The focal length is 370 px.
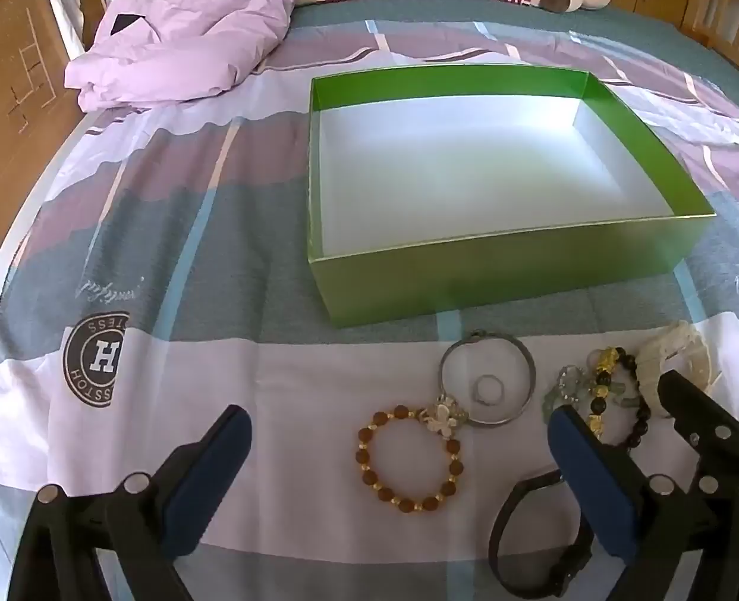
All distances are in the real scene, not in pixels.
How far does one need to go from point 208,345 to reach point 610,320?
11.07 inches

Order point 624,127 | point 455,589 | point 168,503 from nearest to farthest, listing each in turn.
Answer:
1. point 168,503
2. point 455,589
3. point 624,127

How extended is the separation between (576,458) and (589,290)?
0.188 m

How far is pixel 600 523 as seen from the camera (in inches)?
2.46

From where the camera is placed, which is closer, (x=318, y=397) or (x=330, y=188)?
(x=318, y=397)

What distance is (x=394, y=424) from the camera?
0.657 ft

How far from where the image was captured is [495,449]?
0.610 ft

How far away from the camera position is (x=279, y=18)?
1.613 ft

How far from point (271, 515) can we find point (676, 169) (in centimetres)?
37.3

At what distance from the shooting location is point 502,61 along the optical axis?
0.393 m

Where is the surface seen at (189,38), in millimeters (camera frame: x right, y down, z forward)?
(-279, -390, 397)

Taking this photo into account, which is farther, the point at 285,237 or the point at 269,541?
the point at 285,237

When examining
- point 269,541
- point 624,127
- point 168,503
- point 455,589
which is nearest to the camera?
point 168,503

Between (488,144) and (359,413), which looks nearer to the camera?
(359,413)

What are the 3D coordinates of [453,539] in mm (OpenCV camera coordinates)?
(43, 129, 163)

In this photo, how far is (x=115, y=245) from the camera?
0.944 feet

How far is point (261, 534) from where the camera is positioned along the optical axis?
0.171m

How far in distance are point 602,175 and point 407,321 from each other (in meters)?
0.248

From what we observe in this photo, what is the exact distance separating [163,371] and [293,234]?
0.144m

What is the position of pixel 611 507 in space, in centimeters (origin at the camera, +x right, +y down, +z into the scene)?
(5.4, 4.8, 6.0)

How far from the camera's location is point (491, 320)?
0.744 feet

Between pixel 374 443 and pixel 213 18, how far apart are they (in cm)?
63.5

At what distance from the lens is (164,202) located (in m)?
0.312
